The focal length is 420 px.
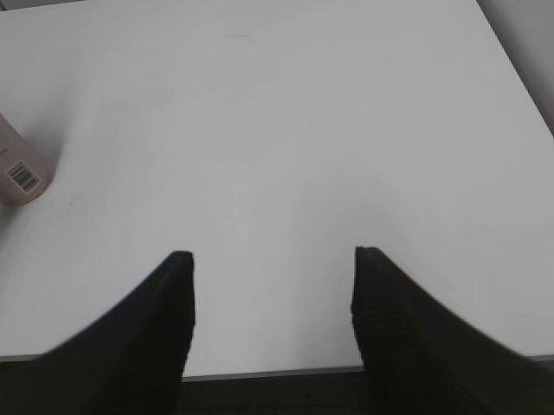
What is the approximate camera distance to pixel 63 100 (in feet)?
1.631

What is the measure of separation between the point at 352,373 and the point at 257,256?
0.390ft

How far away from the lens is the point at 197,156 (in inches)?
17.09

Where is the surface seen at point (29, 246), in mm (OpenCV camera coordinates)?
(-228, 51, 393)

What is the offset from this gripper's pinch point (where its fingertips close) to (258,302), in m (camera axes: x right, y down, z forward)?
(-0.016, 0.064, 0.224)

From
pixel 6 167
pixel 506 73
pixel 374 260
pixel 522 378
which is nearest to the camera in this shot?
pixel 522 378

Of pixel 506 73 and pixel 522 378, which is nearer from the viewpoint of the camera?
pixel 522 378

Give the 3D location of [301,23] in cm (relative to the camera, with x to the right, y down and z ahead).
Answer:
(2.9, -21.2, 53.6)

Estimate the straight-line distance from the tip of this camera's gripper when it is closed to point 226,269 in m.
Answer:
0.249

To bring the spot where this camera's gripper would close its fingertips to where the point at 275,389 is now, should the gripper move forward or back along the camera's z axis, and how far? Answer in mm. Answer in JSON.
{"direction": "forward", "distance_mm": 191}

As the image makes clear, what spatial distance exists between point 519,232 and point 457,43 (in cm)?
24.3

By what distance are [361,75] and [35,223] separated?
36.8 centimetres

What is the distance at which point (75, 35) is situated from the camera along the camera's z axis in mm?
567

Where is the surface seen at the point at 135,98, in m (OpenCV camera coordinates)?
(-0.165, -0.108, 0.489)

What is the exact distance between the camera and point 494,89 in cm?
44.8

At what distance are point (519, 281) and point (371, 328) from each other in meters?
0.288

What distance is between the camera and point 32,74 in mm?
528

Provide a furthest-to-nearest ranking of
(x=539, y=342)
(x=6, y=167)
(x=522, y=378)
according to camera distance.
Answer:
(x=6, y=167)
(x=539, y=342)
(x=522, y=378)

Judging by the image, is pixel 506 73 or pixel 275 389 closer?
pixel 275 389

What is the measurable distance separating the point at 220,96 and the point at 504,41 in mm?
347

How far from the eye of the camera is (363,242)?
14.38 inches

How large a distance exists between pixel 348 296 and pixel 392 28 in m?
0.340

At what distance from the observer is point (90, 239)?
39.1 cm

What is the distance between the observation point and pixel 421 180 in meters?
0.394

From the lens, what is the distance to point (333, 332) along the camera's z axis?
32.7 centimetres

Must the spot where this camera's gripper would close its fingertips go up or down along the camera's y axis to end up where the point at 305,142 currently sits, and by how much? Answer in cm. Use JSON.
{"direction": "up", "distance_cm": 7.6}

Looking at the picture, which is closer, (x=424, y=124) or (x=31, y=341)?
(x=31, y=341)
